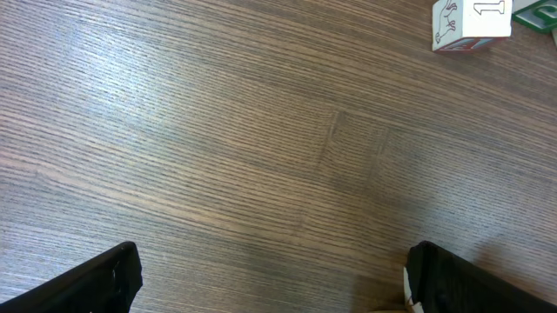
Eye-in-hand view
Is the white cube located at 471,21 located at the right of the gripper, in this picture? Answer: Yes
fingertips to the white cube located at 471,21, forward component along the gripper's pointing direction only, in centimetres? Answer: About 10.8 centimetres, forward only.
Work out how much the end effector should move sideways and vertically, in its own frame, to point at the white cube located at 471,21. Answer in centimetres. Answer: It's 11.0 centimetres to the right and 7.2 centimetres up.
